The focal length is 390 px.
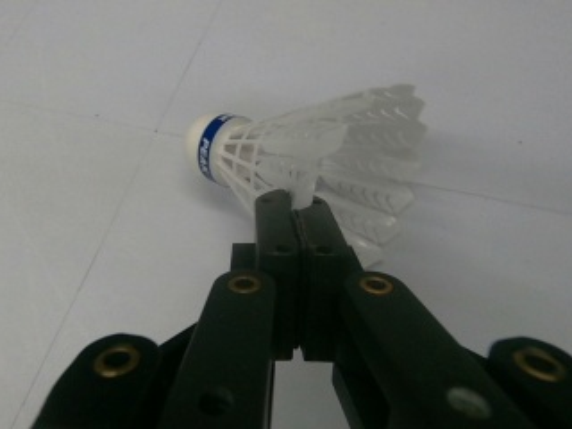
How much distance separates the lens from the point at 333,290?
0.081 metres

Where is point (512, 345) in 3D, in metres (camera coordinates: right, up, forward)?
(0.035, -0.020, 0.062)

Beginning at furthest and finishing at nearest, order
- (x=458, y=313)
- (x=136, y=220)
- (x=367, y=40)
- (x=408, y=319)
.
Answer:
1. (x=367, y=40)
2. (x=136, y=220)
3. (x=458, y=313)
4. (x=408, y=319)

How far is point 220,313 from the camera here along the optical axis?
0.065 metres

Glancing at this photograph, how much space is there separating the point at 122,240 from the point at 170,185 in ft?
0.097

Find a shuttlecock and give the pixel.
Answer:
(317, 156)

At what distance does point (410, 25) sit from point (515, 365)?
158 millimetres

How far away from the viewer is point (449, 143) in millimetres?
149

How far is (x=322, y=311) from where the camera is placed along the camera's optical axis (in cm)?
8.1

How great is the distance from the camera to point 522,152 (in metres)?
0.144

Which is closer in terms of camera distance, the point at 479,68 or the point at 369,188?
the point at 369,188

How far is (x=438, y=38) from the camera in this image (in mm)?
170

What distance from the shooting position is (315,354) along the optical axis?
0.083 metres

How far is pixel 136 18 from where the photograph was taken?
203mm

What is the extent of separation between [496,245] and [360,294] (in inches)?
3.19

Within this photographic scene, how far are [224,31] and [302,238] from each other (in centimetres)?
14.3

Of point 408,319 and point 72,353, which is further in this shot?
point 72,353

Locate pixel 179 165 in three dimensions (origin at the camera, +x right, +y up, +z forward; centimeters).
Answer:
(-4.5, 2.1, 16.1)
